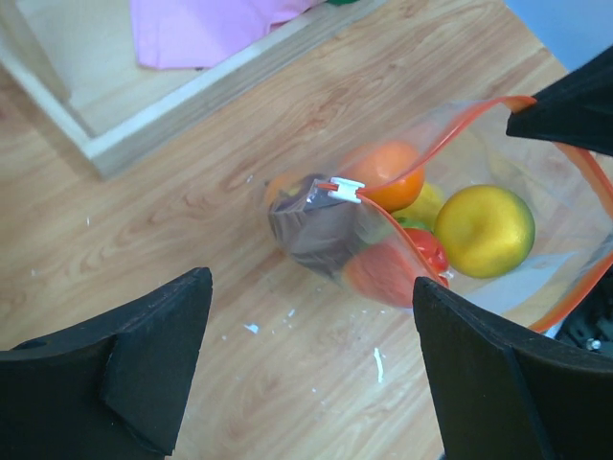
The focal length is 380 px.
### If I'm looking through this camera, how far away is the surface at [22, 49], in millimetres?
313

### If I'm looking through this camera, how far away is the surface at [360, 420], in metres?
0.372

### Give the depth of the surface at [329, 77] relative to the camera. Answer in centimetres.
47.5

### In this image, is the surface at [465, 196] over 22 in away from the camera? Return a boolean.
false

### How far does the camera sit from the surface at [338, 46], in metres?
0.492

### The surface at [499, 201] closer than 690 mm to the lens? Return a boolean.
true

